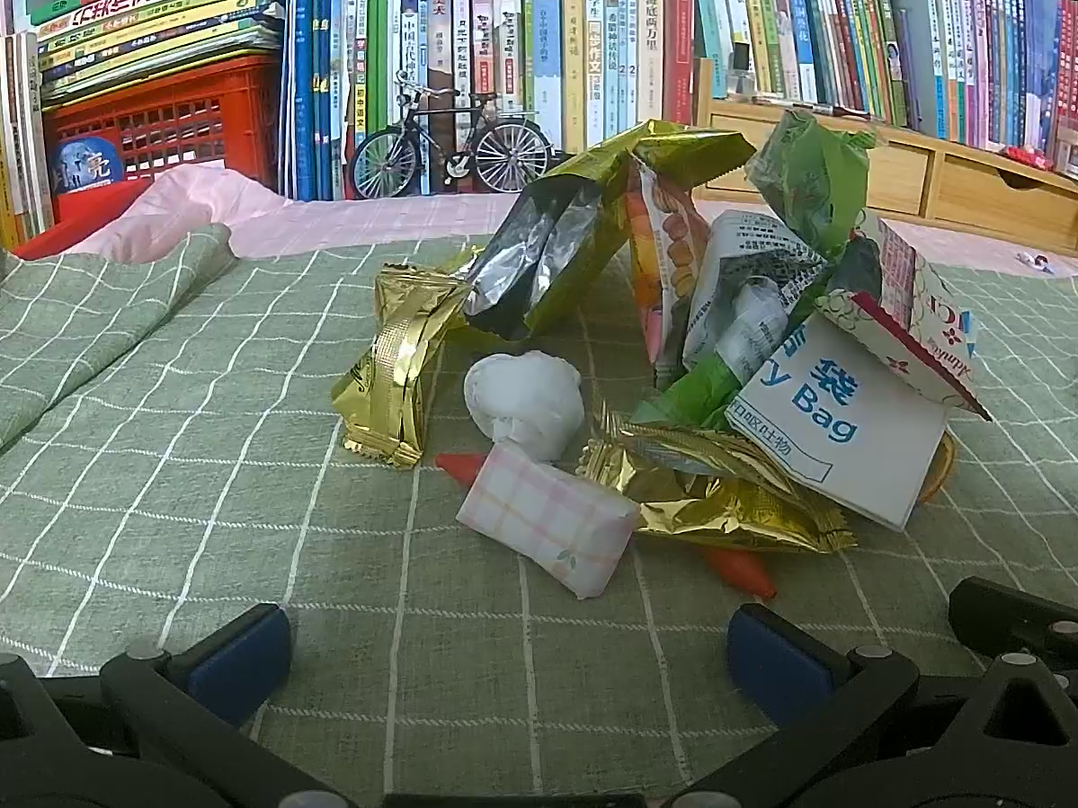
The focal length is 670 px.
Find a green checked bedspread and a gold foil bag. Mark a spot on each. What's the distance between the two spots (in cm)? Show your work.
Green checked bedspread: pixel (125, 458), depth ≈ 21.1 cm
Gold foil bag: pixel (415, 305), depth ≈ 21.0 cm
Offset across the image ≈ 11.8 cm
Depth offset = 21.1 − 21.0 = 0.1 cm
Total distance = √(offset across the image² + depth offset²) = √(11.8² + 0.1²) = 11.8 cm
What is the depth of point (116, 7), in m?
0.411
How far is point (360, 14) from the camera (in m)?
0.457
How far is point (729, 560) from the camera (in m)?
0.165
